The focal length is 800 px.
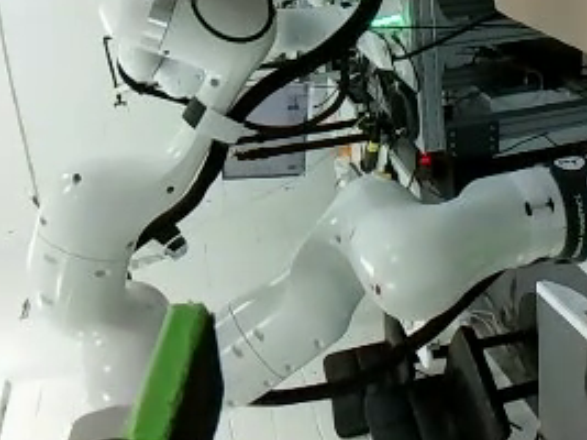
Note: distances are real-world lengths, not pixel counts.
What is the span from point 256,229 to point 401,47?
1872 millimetres

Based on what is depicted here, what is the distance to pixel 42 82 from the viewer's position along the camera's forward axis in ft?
12.352

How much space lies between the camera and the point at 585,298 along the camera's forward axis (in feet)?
3.626

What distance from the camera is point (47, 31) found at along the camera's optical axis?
144.34 inches

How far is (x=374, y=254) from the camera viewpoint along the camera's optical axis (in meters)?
0.822

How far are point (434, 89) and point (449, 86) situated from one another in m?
0.416

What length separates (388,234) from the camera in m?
0.820

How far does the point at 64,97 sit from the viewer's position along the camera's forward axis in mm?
3814

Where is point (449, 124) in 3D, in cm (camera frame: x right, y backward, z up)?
(41.5, -208.9, 25.3)

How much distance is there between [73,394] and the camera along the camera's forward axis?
3.204m

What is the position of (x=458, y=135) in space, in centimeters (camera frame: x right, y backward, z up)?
(43.7, -207.9, 22.2)

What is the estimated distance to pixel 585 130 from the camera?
86.51 inches

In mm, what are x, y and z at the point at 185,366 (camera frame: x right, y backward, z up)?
(-18, -129, -24)

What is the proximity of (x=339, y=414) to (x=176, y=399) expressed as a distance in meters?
2.930

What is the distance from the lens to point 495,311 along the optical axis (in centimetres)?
329.5
